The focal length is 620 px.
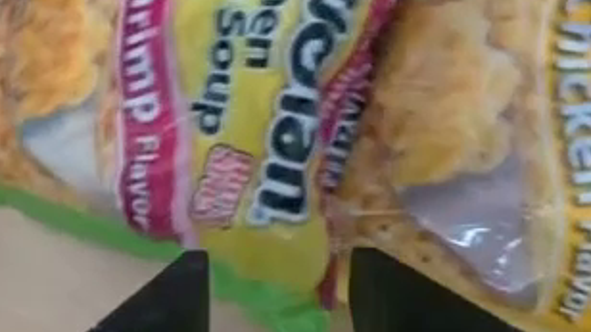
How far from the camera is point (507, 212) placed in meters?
0.133

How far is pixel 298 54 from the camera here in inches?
5.01

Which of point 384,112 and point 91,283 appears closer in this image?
point 384,112

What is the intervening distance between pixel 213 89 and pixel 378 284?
0.058 metres

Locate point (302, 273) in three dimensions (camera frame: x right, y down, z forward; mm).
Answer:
(1, 22, 127)

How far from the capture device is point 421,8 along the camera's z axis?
0.141m

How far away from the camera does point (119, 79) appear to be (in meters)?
0.137

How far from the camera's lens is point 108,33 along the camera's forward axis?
0.140 metres

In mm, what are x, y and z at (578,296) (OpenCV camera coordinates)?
(56, 26, 132)

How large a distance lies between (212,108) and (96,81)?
0.099 feet

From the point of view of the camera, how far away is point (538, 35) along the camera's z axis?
0.135m

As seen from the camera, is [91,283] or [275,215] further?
[91,283]

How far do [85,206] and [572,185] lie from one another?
10.6 centimetres

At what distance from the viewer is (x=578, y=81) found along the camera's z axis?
132 mm

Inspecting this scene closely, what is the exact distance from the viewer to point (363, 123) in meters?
0.142

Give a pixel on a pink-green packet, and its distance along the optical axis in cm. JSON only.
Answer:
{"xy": [175, 29], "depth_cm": 13.5}

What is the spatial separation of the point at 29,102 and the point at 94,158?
0.024 metres

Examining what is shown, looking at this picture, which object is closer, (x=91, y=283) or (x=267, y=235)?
(x=267, y=235)
